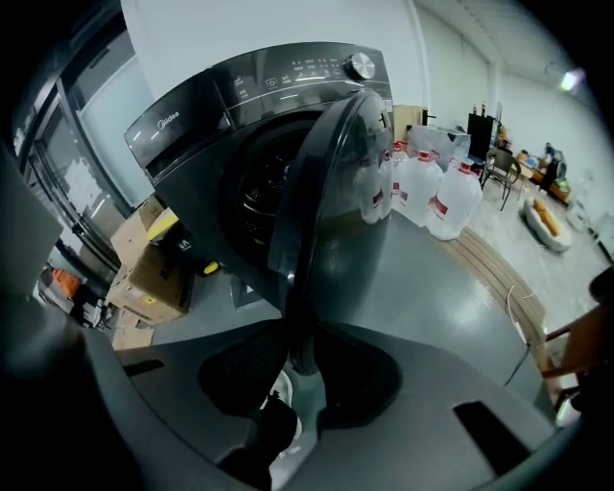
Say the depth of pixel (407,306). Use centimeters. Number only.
57.7
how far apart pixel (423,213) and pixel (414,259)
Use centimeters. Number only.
37.6
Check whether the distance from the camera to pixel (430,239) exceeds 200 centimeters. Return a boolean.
False
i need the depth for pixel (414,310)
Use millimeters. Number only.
555
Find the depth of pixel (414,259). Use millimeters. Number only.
701
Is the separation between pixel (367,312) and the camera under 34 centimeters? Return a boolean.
False
